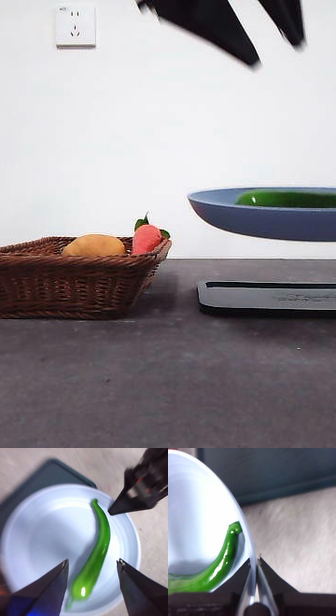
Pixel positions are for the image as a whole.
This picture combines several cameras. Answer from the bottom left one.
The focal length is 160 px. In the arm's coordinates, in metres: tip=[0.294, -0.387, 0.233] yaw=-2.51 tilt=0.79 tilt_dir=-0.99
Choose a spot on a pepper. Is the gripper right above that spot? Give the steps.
Pepper: pixel (96, 553)
Where the gripper would land: (89, 588)
Gap right in the picture ≈ 0.010 m
Gap up in the picture ≈ 0.046 m
Picture right, in the arm's axes = (cos(yaw), sin(yaw)) = (cos(-2.51), sin(-2.51)) = (-0.807, -0.590)
Picture up, in the arm's axes = (-sin(yaw), cos(yaw)) = (0.590, -0.807)
Move = gap right * picture right + gap up * picture up = 0.010 * (-0.807, -0.590) + 0.046 * (0.590, -0.807) = (0.019, -0.043) m
Goal = tip + move = (0.294, -0.387) + (0.019, -0.043) = (0.313, -0.430) m
Distance to move = sqrt(0.019^2 + (-0.043)^2) = 0.047 m
Lined up (within 0.02 m)? 0.047 >= 0.02, so no
